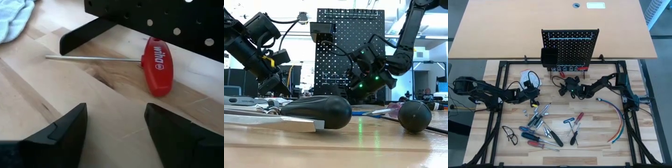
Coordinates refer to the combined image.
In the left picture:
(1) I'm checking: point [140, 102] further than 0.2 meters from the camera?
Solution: No
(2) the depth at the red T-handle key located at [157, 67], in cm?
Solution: 11.3 centimeters.
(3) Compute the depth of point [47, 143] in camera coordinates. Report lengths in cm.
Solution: Maybe 5.3 centimeters.
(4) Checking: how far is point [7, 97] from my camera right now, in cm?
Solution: 10.3 centimeters, roughly.
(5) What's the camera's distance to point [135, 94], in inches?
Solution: 4.4 inches or so.
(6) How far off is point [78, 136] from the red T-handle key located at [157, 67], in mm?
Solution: Estimated: 73 millimeters.
